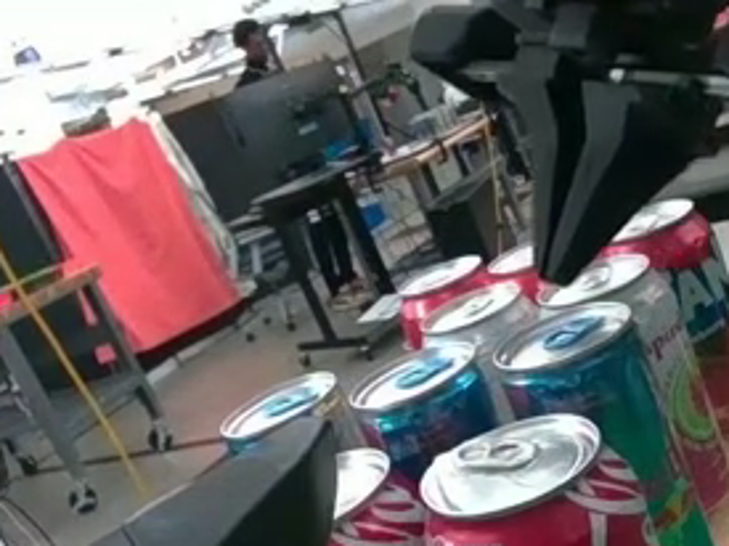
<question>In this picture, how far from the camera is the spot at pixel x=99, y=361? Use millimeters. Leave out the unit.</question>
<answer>4353</answer>
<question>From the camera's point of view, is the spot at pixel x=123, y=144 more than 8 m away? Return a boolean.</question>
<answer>false</answer>
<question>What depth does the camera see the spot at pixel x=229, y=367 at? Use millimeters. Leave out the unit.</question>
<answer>4862</answer>
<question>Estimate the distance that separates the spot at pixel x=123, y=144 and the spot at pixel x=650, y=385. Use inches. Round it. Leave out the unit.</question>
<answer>204</answer>
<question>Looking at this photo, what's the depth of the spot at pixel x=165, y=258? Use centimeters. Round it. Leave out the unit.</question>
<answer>523</answer>
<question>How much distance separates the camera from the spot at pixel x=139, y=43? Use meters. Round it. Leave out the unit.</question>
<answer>5.39</answer>
